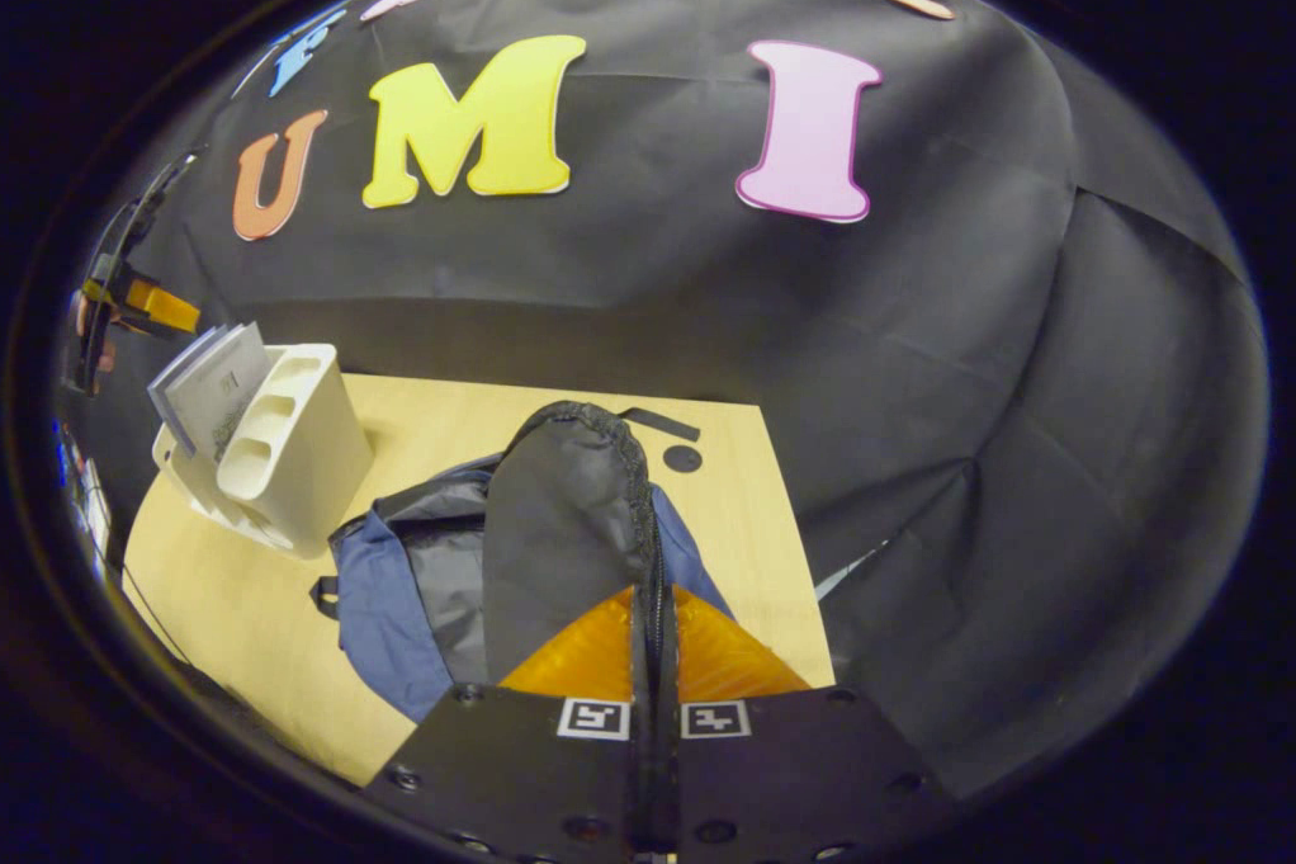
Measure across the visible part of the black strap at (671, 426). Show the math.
Actual span ≈ 12.7 cm
Endpoints: (624, 411), (699, 436)
Span in pixels = √((699 - 624)² + (436 - 411)²) = 79 px
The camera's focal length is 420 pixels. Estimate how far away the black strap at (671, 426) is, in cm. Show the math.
Distance = focal length · actual span / span in pixels = 420 · 12.7 / 79 = 67.5 cm
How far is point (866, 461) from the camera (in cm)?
66.5
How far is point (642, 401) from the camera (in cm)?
69.3
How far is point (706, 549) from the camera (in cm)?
49.7
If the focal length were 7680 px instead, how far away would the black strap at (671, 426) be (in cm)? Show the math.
Distance = focal length · actual span / span in pixels = 7680 · 12.7 / 79 = 1234.6 cm
